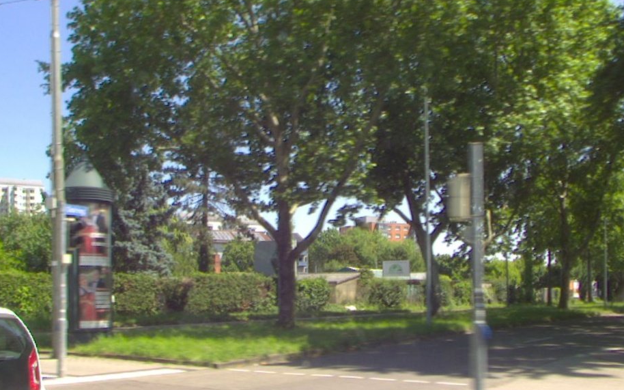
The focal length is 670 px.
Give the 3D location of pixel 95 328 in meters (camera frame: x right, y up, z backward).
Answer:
(-6.06, -3.56, -18.09)

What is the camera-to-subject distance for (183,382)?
12319mm

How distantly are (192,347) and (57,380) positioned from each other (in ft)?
36.5

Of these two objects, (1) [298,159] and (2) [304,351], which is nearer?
(2) [304,351]

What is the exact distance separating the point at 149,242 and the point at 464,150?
21082mm

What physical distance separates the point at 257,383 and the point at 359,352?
732cm

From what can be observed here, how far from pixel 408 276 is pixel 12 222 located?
136 feet

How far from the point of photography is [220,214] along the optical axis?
167 feet

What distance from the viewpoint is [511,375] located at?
1345cm

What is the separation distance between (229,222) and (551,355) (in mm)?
34571

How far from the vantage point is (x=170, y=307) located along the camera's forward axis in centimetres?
4141

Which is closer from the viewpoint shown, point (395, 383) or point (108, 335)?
point (395, 383)

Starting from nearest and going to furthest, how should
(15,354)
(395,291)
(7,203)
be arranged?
1. (15,354)
2. (7,203)
3. (395,291)

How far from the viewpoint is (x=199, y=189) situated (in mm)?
48351

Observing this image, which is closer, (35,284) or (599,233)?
(35,284)

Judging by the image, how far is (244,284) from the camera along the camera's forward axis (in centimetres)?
4669

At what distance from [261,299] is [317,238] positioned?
2393cm

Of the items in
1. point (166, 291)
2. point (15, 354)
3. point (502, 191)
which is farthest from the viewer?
point (502, 191)

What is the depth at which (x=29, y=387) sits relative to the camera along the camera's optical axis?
15.7 ft

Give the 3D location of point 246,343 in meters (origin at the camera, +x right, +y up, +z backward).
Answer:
(-1.64, -3.54, -16.36)

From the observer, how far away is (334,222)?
24168mm

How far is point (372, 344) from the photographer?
20555mm

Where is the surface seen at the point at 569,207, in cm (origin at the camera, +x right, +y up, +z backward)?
(1948, -102, -5308)
